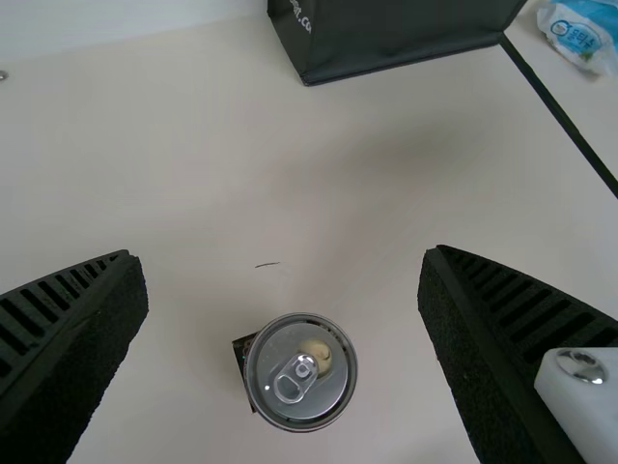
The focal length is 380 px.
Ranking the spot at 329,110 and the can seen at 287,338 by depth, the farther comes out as the spot at 329,110.
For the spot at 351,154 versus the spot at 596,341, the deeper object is the spot at 351,154.
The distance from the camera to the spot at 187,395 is 30.4 cm.
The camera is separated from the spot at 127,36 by 43.7 cm.
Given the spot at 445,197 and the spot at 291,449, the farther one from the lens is the spot at 445,197.
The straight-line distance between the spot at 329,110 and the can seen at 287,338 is 30.8 cm.
